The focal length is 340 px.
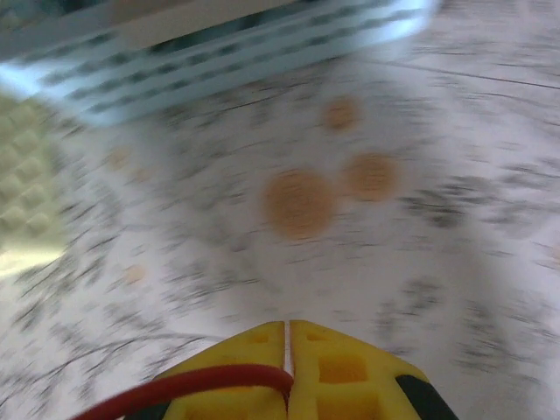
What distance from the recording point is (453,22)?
0.191m

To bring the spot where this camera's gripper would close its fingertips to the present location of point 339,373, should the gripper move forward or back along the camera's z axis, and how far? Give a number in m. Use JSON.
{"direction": "back", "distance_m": 0.020}

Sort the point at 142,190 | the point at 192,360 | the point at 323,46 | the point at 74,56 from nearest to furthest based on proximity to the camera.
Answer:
the point at 192,360, the point at 74,56, the point at 323,46, the point at 142,190

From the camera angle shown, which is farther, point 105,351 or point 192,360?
point 105,351

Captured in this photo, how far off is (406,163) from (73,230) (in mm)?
186

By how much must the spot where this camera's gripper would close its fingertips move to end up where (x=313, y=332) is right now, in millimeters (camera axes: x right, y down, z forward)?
(6, -5, -10)

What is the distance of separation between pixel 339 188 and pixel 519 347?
11.4 centimetres

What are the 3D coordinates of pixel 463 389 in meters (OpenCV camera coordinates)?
(0.085, 0.085, 0.159)

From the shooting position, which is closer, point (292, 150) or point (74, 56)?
point (74, 56)

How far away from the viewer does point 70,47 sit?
0.119 meters

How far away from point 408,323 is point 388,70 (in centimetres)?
13.5

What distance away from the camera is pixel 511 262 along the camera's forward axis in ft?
0.547

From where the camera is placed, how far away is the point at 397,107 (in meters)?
0.185

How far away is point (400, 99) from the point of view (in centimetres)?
18.6

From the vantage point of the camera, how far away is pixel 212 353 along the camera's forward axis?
0.074m

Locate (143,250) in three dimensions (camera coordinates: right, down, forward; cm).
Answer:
(-7.6, 2.2, 18.4)

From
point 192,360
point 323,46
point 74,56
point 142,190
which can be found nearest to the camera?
point 192,360

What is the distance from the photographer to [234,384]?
7.1 centimetres

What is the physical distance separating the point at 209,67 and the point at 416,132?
0.366 feet

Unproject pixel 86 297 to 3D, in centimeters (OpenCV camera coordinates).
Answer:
(-10.6, 4.7, 18.3)

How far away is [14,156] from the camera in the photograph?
0.541ft

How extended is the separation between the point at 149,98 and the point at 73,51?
5.9 centimetres

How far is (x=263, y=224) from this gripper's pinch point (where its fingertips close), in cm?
9.3

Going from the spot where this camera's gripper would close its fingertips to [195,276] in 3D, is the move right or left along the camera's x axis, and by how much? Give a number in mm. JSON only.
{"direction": "left", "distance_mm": 47}

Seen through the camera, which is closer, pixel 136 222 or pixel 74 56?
pixel 74 56

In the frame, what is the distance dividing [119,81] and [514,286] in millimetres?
212

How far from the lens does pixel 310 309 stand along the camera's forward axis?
0.171m
